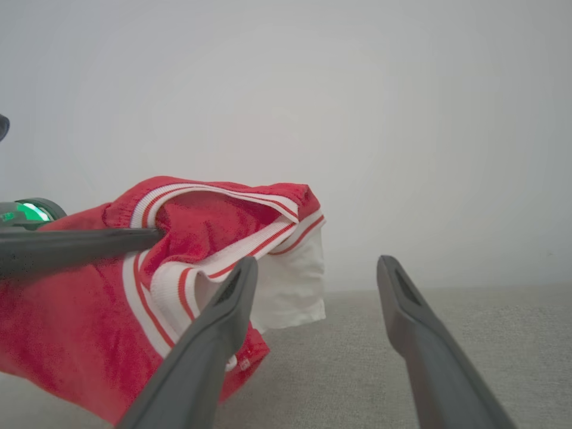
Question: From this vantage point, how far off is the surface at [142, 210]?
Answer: 0.171 metres

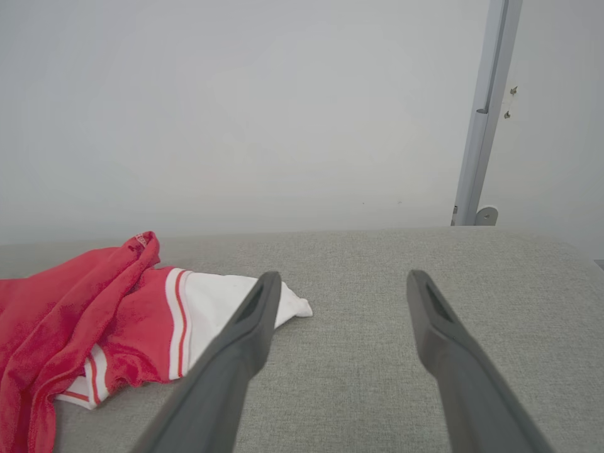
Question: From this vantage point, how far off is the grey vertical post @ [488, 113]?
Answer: 0.514 metres

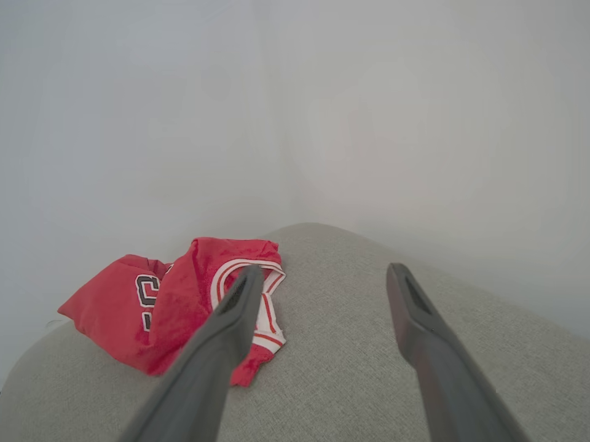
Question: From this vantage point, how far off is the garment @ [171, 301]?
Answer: 0.313 metres

